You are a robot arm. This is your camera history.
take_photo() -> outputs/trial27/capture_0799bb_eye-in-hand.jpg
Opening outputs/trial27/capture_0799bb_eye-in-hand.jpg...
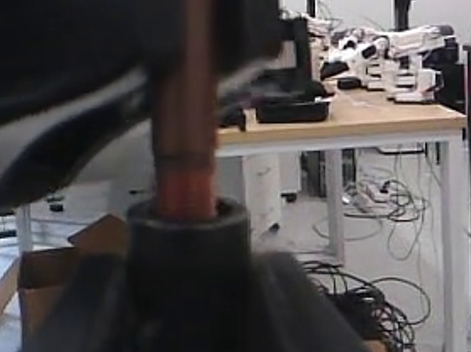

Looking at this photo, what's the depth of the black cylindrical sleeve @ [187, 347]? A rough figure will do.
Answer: 110 mm.
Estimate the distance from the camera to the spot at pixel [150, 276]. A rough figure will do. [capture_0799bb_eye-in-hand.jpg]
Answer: 110 mm.
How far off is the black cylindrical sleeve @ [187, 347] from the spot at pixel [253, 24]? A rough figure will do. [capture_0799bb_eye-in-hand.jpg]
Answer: 43 mm.
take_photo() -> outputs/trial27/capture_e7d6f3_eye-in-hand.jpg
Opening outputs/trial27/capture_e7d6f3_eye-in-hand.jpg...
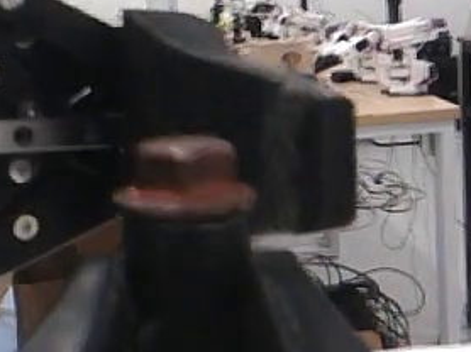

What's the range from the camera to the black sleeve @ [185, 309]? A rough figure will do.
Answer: 110 mm.
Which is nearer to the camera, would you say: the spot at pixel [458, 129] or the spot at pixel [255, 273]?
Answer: The spot at pixel [255, 273].
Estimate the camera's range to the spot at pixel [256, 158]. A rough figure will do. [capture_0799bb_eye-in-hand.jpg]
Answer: 3255 mm.
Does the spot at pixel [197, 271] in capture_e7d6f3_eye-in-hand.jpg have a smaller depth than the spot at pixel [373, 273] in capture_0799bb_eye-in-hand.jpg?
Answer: Yes.
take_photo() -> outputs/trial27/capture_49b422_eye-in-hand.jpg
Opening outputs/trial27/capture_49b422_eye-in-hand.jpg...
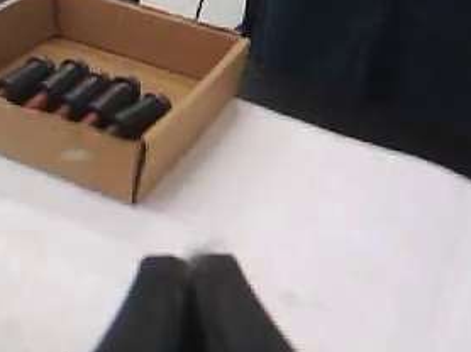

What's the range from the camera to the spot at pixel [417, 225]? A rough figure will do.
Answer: 468 mm.
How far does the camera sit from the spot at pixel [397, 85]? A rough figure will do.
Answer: 1103 mm.
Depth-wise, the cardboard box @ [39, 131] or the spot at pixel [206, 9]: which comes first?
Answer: The cardboard box @ [39, 131].
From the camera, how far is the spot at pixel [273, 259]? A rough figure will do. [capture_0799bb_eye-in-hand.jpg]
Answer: 115 mm.
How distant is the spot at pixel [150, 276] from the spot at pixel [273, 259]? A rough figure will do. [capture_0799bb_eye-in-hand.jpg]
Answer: 17 mm.
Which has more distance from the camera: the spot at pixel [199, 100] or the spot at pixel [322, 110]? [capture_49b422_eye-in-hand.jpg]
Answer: The spot at pixel [322, 110].
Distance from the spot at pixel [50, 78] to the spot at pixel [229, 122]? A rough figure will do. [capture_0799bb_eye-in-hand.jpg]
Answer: 1744 mm.
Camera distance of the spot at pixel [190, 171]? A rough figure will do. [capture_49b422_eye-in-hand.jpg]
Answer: 476 mm.
